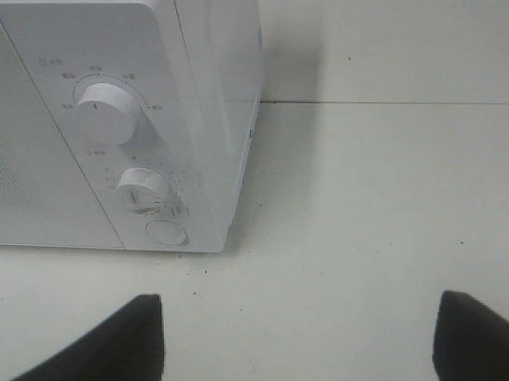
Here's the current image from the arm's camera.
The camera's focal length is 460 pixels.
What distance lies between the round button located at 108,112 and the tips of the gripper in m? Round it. 0.22
